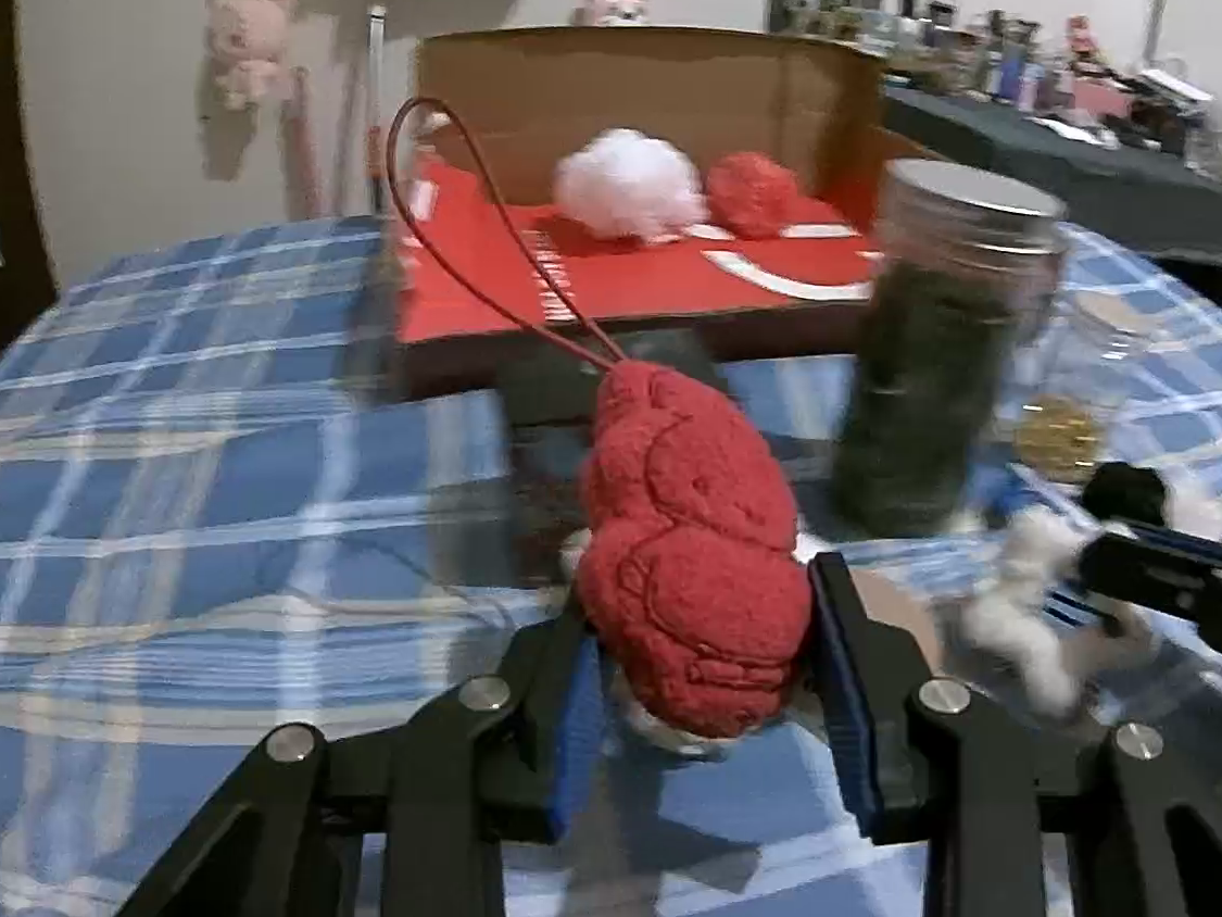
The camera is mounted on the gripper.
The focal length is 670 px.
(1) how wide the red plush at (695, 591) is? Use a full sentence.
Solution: For the red plush at (695, 591), the width is 32 mm.
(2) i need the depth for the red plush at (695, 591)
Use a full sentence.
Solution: Measured from the camera, the red plush at (695, 591) is 94 mm away.
